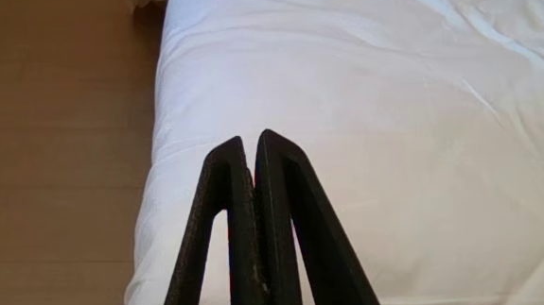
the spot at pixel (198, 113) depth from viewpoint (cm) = 58.3
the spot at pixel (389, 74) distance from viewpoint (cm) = 61.6
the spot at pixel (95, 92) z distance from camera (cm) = 154.9
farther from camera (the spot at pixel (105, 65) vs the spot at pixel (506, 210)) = spot at pixel (105, 65)
